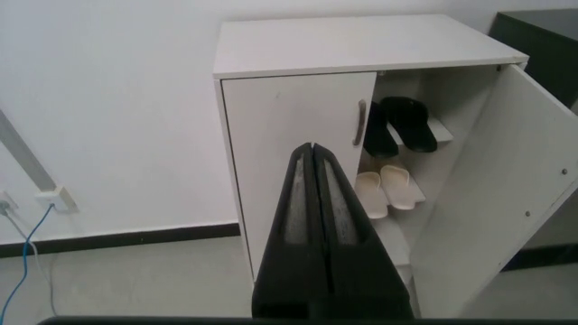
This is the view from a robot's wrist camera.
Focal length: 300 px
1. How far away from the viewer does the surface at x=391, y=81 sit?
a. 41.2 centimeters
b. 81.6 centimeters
b
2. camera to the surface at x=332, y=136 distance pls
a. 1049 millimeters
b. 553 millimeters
b
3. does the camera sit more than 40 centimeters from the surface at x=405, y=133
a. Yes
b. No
a
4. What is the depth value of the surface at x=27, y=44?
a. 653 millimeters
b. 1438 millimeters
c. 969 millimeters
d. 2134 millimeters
a
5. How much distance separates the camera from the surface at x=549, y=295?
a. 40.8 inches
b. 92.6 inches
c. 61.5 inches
a
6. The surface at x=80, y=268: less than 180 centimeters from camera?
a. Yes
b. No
a
